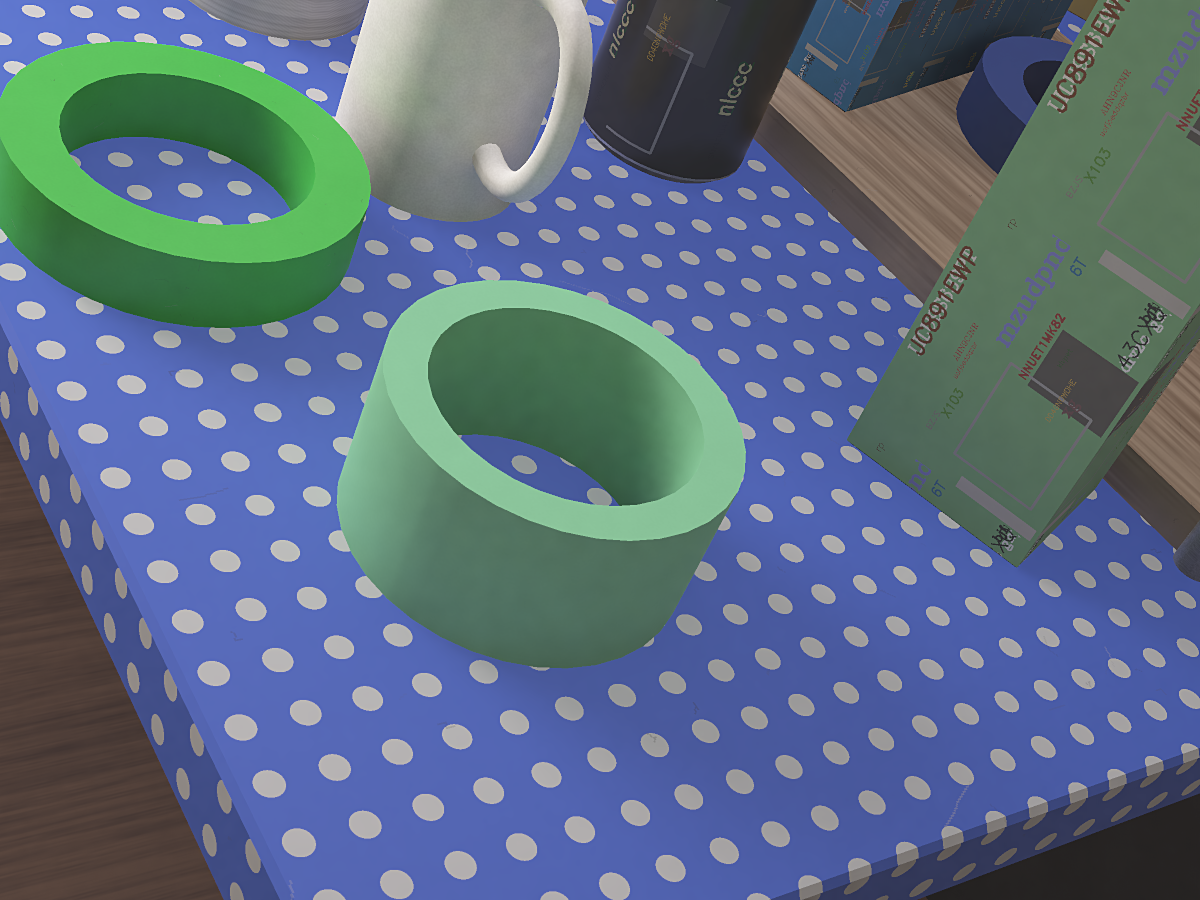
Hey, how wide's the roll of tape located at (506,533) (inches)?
It's about 3.7 inches across.

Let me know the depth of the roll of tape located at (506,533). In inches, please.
17.4 inches.

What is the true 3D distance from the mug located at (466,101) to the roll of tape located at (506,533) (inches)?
~7.4 inches

